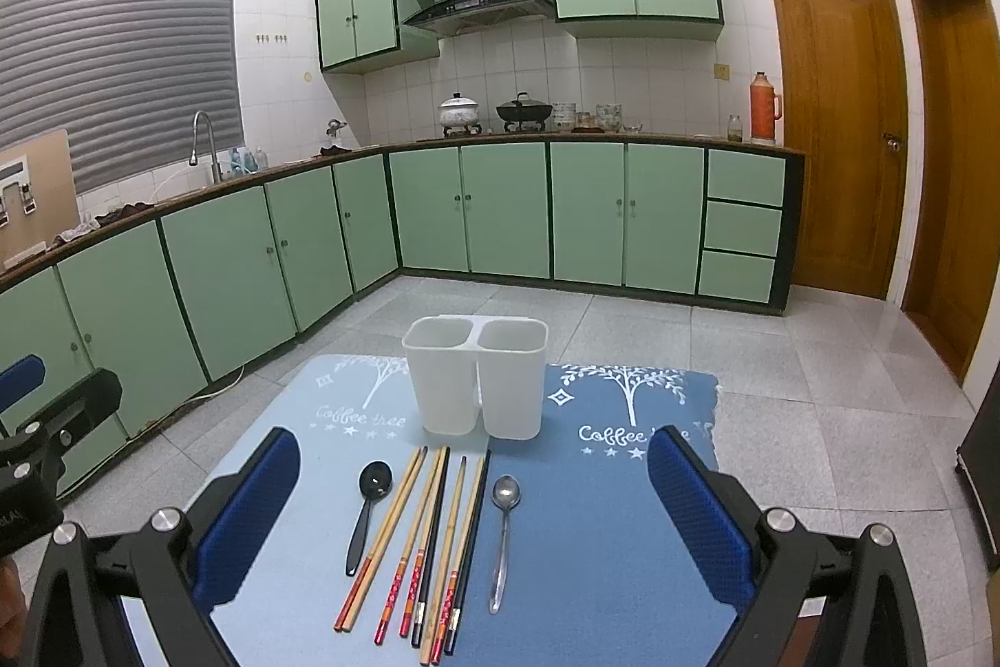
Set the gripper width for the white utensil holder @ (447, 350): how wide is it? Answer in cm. 14 centimetres
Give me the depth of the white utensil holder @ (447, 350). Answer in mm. 423 millimetres
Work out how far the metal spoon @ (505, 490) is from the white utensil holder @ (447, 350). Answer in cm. 15 centimetres
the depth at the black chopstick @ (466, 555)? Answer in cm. 33 centimetres
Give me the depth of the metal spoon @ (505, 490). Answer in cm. 39 centimetres
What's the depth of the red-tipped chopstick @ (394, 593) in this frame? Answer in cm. 29 centimetres
